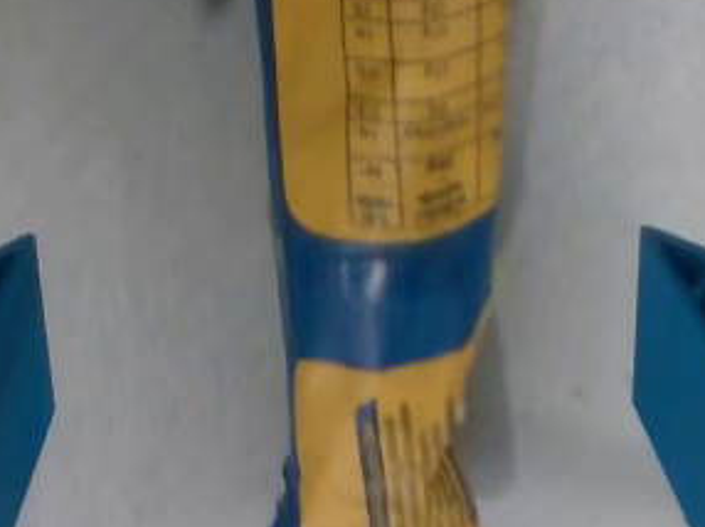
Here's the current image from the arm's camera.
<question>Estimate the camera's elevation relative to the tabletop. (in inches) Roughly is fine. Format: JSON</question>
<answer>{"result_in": 9}</answer>
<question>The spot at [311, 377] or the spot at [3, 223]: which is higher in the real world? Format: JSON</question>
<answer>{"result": "spot at [311, 377]"}</answer>
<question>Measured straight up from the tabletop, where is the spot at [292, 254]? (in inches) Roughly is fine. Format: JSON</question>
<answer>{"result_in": 1}</answer>
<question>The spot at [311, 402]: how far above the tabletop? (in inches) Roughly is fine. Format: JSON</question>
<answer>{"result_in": 1}</answer>
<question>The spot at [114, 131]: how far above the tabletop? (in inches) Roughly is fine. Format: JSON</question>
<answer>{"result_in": 0}</answer>
